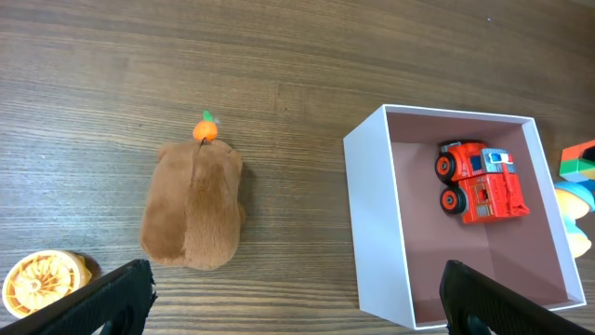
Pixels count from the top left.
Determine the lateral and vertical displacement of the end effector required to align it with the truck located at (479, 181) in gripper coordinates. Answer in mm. To center the truck located at (479, 181) on the tool axis, the gripper moves 199mm to the right and 86mm down.
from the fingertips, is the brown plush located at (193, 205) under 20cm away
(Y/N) Y
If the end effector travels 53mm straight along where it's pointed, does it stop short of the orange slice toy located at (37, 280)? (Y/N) Y
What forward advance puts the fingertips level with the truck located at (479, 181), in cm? Roughly 21.9cm ahead of the tips.
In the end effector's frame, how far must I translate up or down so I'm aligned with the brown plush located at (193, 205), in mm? The up/down offset of the brown plush located at (193, 205) from the tool axis, in the gripper frame, is 45mm down.
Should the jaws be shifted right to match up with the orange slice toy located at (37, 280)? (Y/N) N
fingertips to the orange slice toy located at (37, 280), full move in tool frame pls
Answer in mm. Shift 198mm to the left, 105mm down and 95mm forward.
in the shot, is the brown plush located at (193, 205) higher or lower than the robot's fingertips The brown plush located at (193, 205) is higher in the shot.
